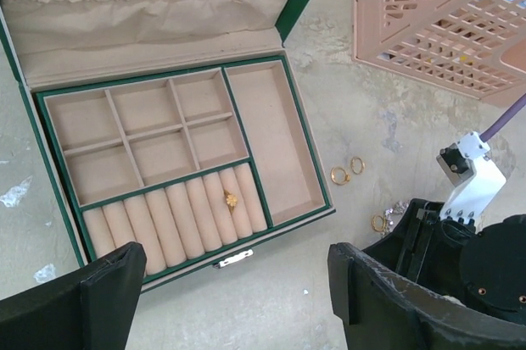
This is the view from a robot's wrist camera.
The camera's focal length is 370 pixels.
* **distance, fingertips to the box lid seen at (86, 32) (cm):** 20
